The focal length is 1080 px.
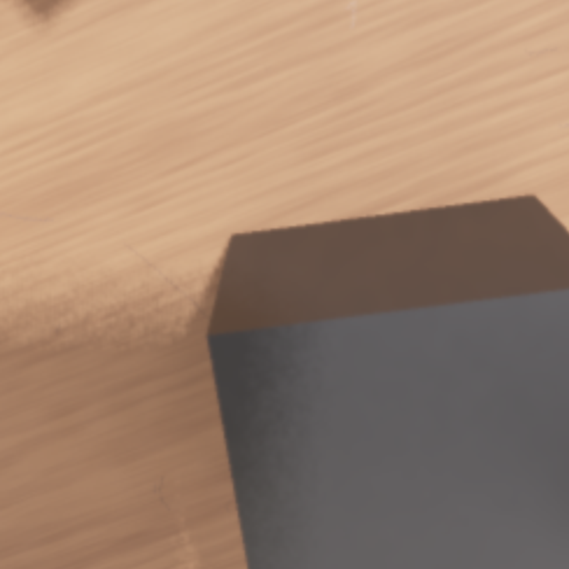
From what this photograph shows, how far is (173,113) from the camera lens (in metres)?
0.158

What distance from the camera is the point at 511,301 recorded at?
0.118 meters

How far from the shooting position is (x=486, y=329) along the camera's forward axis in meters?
0.119

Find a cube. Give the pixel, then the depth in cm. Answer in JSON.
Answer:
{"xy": [423, 430], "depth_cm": 12.2}

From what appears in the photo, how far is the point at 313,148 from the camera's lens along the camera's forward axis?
6.25 inches
